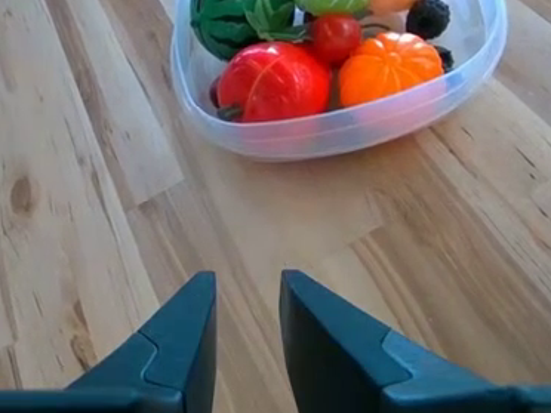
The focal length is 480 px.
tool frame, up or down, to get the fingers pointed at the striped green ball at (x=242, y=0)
up

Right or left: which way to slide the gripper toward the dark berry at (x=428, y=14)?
right

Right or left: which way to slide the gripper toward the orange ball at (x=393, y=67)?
right

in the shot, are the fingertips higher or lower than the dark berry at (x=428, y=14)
lower

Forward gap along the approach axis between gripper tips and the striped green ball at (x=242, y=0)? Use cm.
about 20.4 centimetres

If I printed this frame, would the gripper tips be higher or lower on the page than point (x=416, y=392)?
higher

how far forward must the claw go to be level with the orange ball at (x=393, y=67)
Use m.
about 0.169 metres

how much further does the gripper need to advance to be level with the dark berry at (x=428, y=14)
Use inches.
about 8.0 inches

